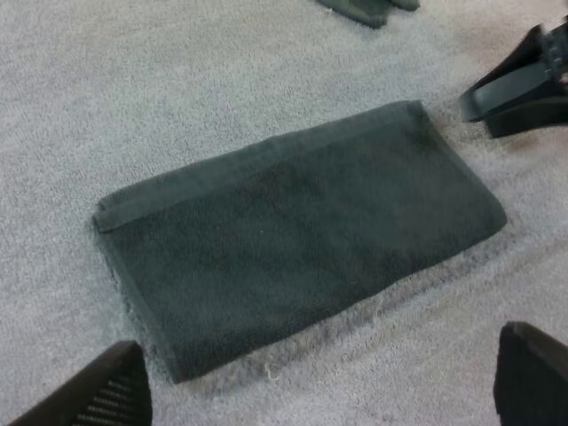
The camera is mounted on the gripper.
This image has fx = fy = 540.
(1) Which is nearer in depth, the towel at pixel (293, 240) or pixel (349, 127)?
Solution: towel at pixel (293, 240)
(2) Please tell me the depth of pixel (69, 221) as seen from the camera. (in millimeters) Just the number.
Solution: 349
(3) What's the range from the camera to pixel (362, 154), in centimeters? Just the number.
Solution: 43.1
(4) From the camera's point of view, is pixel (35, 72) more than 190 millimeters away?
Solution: Yes.
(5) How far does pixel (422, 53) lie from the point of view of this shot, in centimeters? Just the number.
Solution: 50.5
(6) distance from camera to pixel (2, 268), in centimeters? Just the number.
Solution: 32.6
